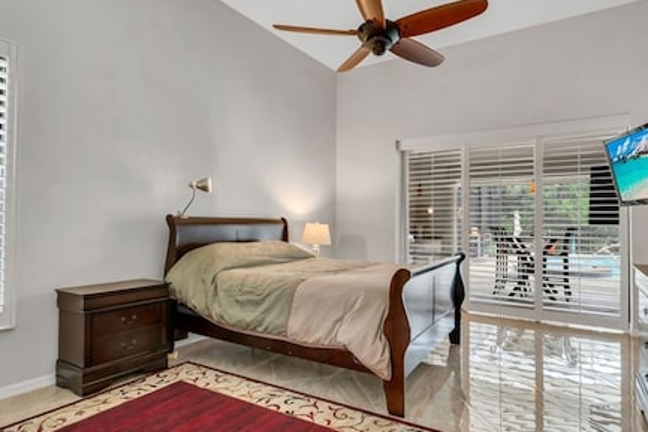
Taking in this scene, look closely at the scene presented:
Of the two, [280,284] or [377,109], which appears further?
[377,109]

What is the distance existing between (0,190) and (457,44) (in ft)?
16.2

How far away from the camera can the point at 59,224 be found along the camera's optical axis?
2985mm

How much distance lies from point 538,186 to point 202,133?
3.79 metres

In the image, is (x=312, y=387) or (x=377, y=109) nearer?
(x=312, y=387)

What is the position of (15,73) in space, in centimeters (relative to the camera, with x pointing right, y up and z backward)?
(-203, 93, -282)

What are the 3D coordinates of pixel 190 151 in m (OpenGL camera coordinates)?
(-1.28, 0.61, -3.97)

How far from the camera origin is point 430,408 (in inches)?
92.0

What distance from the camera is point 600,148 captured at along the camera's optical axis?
411cm

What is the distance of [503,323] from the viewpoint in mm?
4320

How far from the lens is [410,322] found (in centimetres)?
244

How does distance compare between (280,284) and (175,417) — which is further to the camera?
(280,284)

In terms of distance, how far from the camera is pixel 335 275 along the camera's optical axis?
9.60ft

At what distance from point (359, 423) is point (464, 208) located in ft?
11.4

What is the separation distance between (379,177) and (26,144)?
13.1 feet

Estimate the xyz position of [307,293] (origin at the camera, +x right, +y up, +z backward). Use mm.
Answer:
(-102, -546, -2668)

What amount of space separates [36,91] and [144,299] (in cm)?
162

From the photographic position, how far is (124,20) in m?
3.49

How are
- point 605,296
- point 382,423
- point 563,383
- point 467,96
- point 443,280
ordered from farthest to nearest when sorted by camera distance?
point 467,96 → point 605,296 → point 443,280 → point 563,383 → point 382,423

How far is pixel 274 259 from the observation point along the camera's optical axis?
3.85m

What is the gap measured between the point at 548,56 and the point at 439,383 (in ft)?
13.0

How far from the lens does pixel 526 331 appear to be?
13.1 ft

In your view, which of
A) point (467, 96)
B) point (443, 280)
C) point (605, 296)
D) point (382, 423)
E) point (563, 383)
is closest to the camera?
point (382, 423)
